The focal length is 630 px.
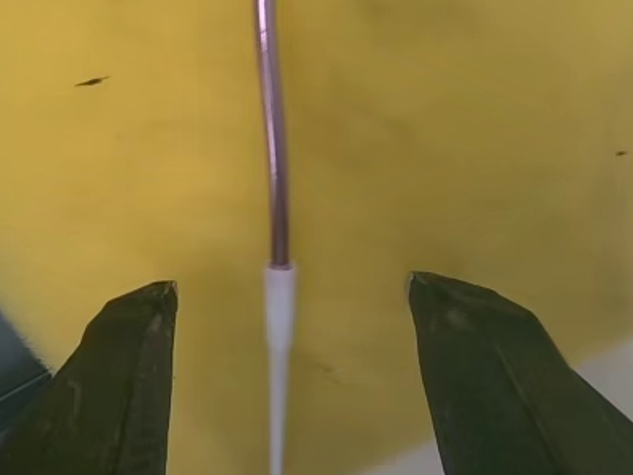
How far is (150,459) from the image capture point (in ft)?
0.241

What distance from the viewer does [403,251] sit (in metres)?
0.100

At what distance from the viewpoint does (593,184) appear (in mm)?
107

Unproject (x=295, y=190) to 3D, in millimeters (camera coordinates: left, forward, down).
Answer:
(3, 97, -7)

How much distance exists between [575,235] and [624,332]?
2.1 centimetres

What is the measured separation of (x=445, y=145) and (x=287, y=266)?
0.101ft

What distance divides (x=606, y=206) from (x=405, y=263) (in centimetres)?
3.6

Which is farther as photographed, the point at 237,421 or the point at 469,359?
the point at 237,421

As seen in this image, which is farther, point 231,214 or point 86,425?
point 231,214

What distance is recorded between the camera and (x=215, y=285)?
103 mm

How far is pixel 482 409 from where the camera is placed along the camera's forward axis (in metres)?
0.077

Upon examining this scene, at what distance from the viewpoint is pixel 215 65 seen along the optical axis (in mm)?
93

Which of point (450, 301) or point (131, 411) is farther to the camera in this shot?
point (450, 301)

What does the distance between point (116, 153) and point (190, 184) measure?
0.013m

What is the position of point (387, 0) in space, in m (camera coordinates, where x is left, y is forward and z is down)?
(-0.010, 0.094, -0.035)

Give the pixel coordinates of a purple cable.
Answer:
(274,90)

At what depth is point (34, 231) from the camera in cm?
9.8

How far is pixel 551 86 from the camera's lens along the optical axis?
0.332 ft
